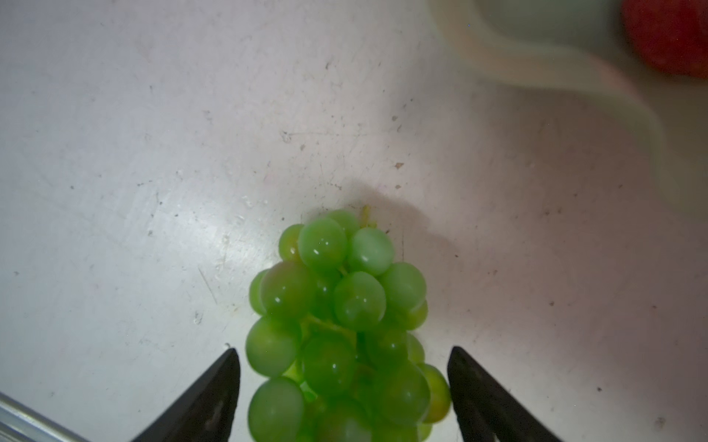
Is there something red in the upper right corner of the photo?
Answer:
Yes, there is
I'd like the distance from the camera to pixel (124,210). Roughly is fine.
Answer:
0.12 m
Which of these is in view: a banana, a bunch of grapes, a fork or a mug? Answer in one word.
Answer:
Grapes
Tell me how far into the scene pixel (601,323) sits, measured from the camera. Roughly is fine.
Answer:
0.13 m
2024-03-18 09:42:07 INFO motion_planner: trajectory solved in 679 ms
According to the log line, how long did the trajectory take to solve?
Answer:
679 ms
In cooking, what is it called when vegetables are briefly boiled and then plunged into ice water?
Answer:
Blanching
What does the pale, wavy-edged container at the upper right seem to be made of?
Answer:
Probably plastic
